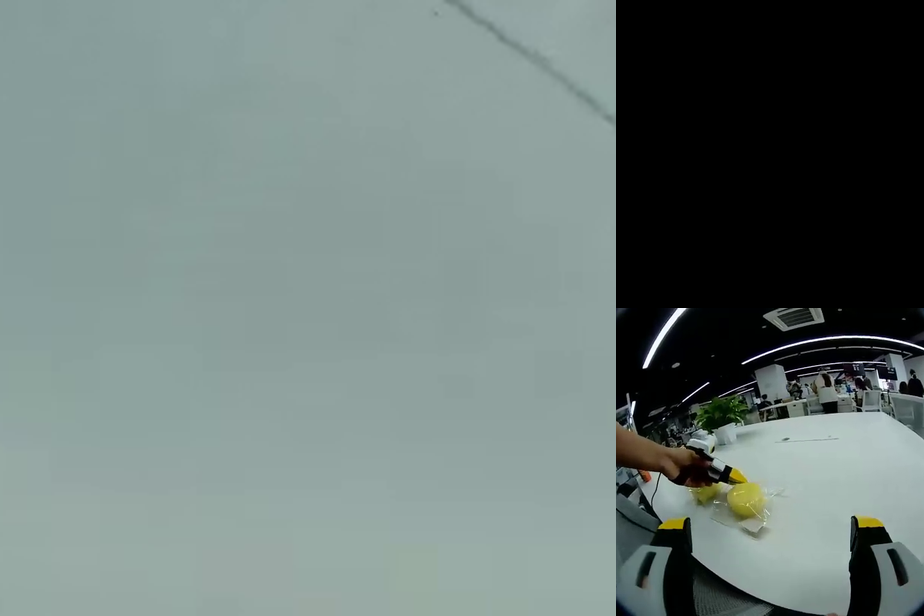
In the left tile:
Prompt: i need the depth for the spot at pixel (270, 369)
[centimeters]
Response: ~15.2 centimeters

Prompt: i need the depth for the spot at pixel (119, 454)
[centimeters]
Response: ~12.5 centimeters

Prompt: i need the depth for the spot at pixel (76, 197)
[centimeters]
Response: ~15.0 centimeters

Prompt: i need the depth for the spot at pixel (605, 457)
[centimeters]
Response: ~19.6 centimeters

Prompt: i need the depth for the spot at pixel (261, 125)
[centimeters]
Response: ~19.3 centimeters

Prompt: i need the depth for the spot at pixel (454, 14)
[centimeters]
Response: ~31.0 centimeters

